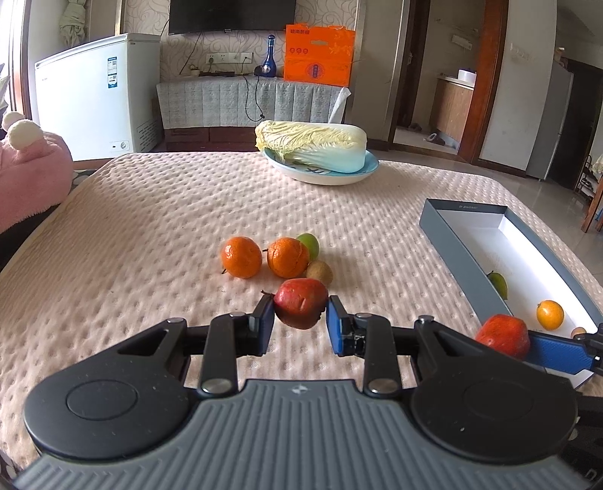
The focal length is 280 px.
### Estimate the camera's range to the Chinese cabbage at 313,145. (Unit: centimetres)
Depth: 44.5 centimetres.

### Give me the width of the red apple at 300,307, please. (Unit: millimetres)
That'd be about 26 millimetres.

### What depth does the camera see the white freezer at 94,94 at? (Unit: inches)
47.2 inches, roughly.

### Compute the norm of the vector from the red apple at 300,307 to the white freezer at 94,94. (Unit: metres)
Roughly 1.864 metres.

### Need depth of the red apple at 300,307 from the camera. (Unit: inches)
5.5 inches, roughly.

